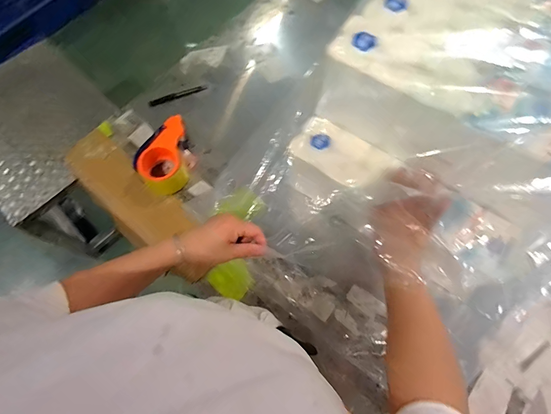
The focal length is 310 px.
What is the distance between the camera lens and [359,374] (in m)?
0.511

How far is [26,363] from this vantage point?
193mm

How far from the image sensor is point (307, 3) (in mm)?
925

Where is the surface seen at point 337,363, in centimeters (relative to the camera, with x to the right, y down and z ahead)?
(10.4, 26.5, 52.3)

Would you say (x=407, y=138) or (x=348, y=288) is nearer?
(x=407, y=138)

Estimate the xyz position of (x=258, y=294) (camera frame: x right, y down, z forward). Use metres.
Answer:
(-0.032, 0.163, 0.576)

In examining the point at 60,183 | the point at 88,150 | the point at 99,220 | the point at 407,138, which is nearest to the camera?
the point at 407,138

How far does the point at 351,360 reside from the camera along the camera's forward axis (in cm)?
51.9

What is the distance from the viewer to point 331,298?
0.566m

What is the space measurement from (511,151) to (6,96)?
1.543 metres

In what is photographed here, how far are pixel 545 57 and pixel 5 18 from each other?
96.20 inches

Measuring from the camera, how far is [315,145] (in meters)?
0.534

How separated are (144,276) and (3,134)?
108.1 centimetres

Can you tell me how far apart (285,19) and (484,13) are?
583 millimetres

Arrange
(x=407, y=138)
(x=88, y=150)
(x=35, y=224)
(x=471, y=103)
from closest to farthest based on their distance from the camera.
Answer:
(x=471, y=103) → (x=407, y=138) → (x=88, y=150) → (x=35, y=224)

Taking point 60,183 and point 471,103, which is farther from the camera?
point 60,183

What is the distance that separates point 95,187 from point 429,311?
0.679 m

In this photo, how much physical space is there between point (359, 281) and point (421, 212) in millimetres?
192

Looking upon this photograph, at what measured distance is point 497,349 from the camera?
1.733ft

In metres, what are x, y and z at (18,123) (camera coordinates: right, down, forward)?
(-0.964, -0.312, 1.161)

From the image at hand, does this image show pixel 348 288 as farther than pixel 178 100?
No

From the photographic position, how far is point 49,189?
1005 mm

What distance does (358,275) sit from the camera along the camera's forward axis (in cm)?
58.0
